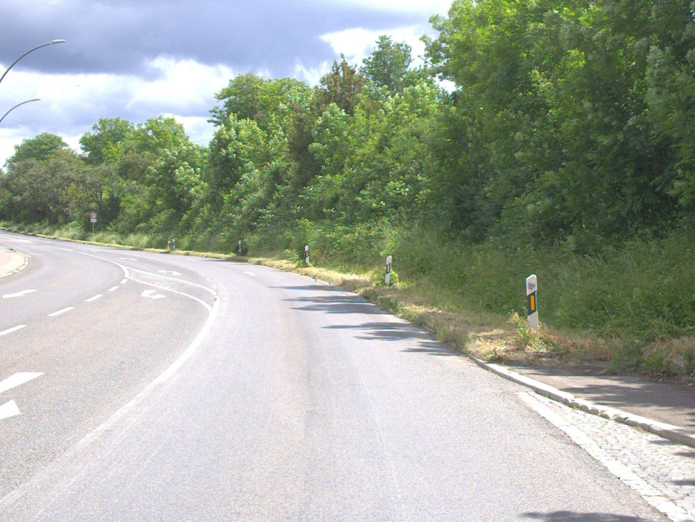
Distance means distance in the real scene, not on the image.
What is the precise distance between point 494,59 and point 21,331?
50.1 ft

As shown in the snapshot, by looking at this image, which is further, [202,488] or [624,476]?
[624,476]

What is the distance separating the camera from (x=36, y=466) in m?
9.86

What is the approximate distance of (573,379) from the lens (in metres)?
15.9

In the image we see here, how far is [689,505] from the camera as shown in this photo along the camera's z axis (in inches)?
347

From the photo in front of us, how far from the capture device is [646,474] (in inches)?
389

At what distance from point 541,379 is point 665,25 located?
9.78 metres

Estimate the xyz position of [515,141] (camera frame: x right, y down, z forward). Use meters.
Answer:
(3.61, -2.56, 32.31)

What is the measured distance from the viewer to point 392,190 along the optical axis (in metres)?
59.1

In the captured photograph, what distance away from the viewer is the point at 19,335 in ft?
71.6

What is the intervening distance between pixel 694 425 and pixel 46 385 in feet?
21.2

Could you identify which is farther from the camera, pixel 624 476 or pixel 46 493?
pixel 624 476

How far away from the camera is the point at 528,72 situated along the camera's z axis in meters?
32.0

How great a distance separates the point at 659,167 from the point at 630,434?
14.2 metres

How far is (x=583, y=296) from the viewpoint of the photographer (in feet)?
73.4

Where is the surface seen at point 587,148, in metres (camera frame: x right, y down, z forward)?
(4.25, -1.98, 26.50)

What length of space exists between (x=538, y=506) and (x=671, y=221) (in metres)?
17.3

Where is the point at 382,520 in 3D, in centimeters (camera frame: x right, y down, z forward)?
(19, 142, 824)

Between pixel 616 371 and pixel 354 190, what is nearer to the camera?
pixel 616 371

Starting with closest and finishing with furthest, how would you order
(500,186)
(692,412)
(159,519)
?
(159,519) → (692,412) → (500,186)

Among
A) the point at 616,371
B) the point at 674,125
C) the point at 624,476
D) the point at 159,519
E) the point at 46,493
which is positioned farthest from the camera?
the point at 674,125

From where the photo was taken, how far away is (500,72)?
3324cm

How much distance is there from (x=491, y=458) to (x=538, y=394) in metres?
4.40
